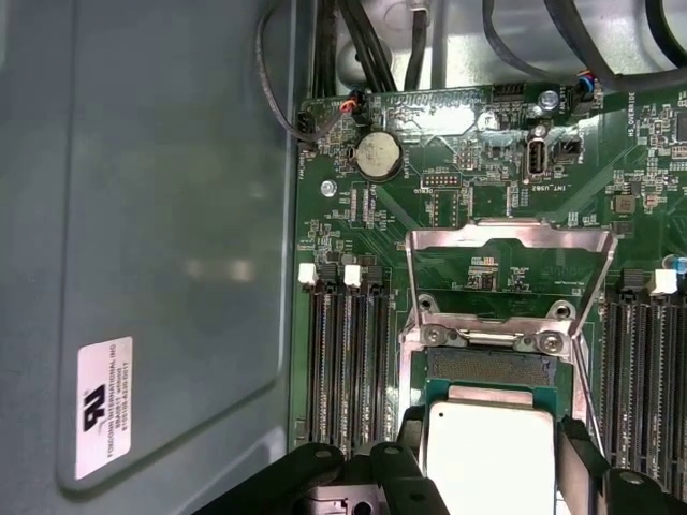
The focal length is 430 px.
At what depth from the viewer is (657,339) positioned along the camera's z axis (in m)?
0.147

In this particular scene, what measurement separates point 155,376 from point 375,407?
0.093 metres

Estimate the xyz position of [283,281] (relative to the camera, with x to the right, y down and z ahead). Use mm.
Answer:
(-24, 7, 175)

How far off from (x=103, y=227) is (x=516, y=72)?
157 millimetres

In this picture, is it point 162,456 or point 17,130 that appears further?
point 162,456

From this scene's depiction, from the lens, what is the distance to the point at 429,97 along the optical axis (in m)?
0.163

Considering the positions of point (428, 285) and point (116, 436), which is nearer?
point (116, 436)

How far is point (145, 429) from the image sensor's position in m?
0.104

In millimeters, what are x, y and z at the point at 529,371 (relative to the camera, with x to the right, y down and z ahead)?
(64, 36, 143)

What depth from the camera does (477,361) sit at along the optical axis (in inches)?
5.86

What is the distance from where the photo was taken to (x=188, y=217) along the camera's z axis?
11.9 centimetres

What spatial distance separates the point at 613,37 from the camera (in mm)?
159

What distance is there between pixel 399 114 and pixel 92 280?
12.5 cm

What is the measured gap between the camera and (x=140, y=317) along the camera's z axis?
0.102 meters

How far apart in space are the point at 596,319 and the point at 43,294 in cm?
16.4

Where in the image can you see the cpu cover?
[494,322]

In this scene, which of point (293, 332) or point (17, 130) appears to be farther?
point (293, 332)

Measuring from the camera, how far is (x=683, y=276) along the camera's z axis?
139 millimetres
